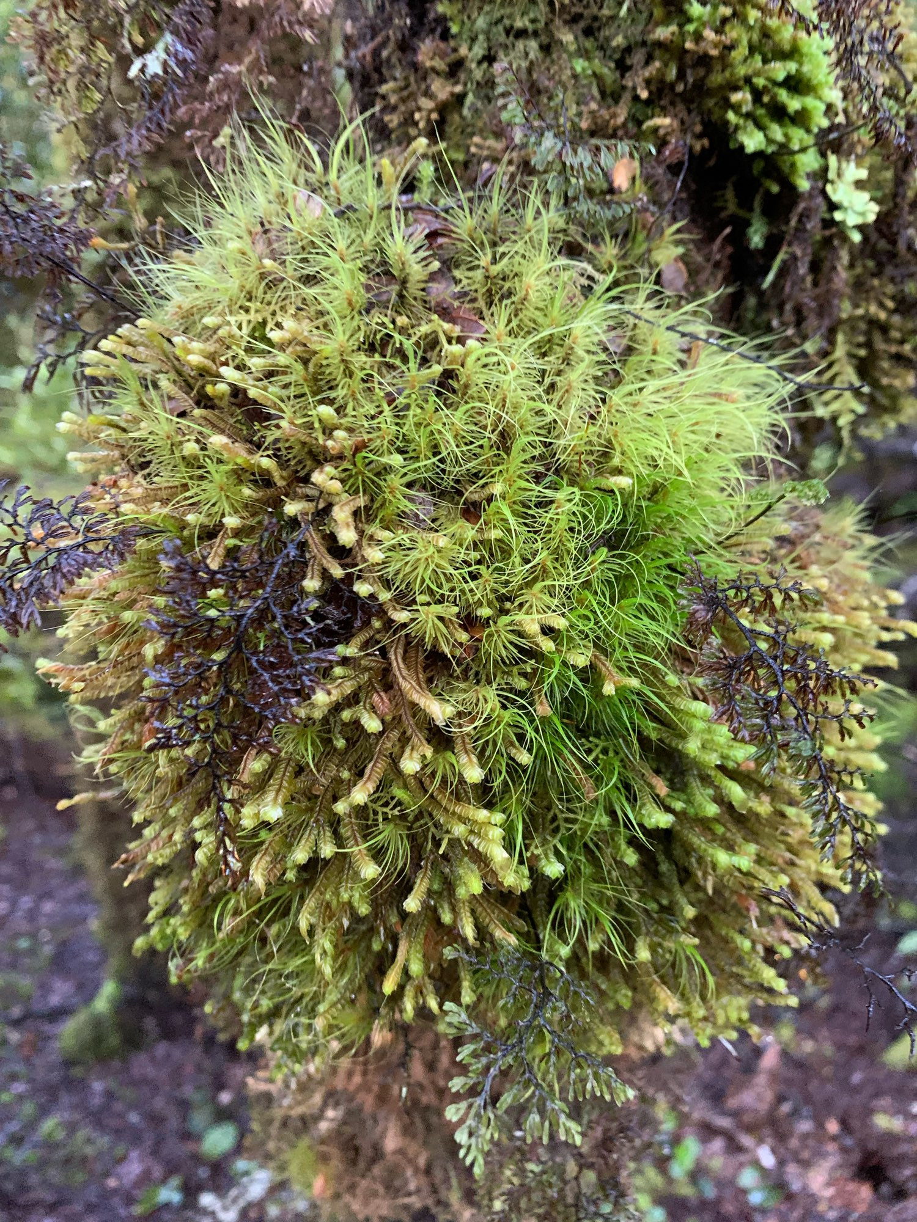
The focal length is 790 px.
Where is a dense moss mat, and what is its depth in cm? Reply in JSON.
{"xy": [453, 627], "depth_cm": 17.6}
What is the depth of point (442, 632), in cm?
17.7
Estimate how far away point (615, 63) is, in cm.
21.5
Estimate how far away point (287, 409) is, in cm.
17.5
